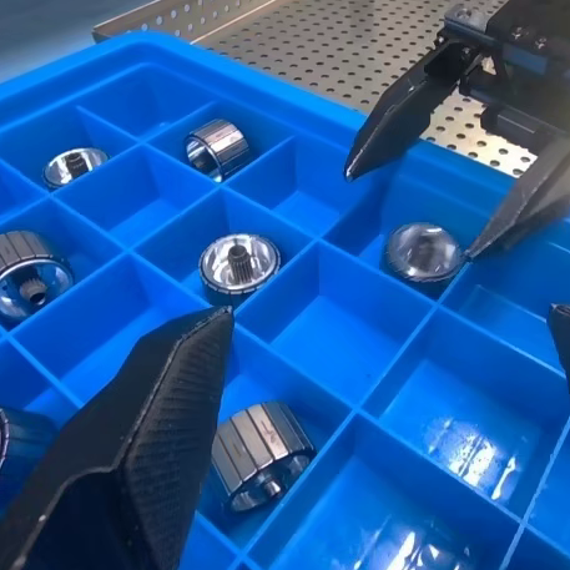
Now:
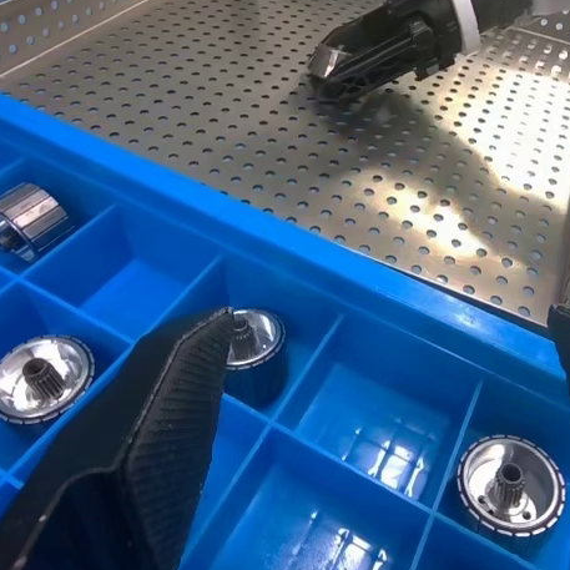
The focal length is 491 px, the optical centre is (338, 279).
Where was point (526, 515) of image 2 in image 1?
out of view
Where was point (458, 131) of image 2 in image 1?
out of view
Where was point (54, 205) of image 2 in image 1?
[240, 137]
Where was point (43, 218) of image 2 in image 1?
[231, 147]
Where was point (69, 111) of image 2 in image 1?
hidden
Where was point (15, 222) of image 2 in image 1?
[212, 147]
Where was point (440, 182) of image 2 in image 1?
out of view
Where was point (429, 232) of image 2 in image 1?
hidden
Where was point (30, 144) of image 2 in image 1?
[225, 86]
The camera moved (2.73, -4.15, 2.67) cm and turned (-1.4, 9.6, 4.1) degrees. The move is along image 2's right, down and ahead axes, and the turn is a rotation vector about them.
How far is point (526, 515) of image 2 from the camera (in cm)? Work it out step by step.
Match in image 1: out of view, so can't triangulate
Estimated depth ≈ 15.6 cm
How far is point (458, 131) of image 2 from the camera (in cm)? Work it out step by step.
Match in image 1: out of view, so can't triangulate
Estimated depth ≈ 34.5 cm
